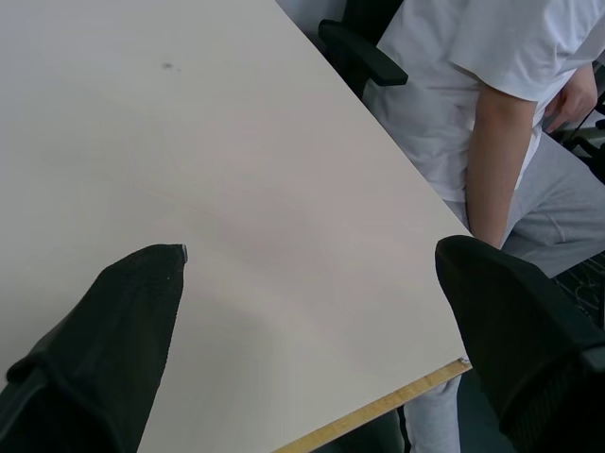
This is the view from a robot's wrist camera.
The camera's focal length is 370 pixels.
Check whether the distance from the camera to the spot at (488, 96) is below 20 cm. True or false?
false
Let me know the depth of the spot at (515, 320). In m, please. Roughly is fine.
Approximately 0.07 m.
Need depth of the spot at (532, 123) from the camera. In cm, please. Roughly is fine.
Estimated at 60 cm.
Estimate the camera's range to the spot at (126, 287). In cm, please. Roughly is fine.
7 cm from the camera.
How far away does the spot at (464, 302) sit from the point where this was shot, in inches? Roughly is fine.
I'd estimate 3 in.
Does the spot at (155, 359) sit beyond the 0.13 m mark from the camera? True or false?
false
